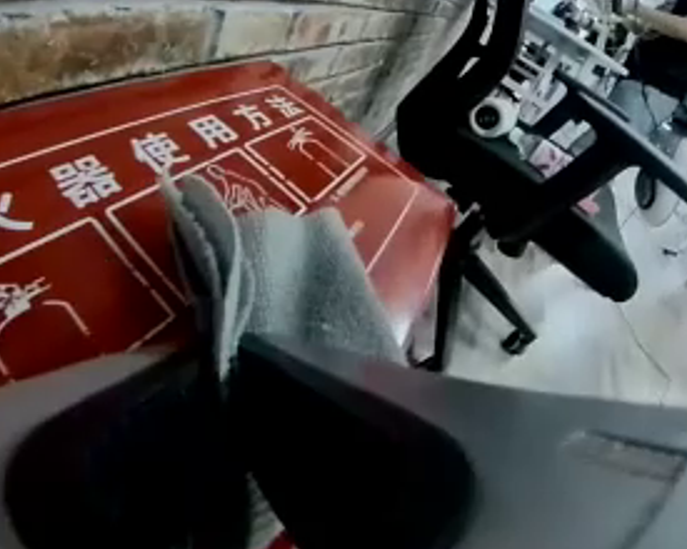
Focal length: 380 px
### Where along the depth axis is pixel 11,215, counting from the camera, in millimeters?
I'd say 92 millimeters.

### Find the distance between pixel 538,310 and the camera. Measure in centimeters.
Estimated at 137.5 centimeters.

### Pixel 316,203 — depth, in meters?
Close to 0.188 meters.

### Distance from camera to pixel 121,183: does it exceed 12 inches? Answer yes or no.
no

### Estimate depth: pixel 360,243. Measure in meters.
Somewhere near 0.191 meters.

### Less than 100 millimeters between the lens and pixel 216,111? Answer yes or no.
no

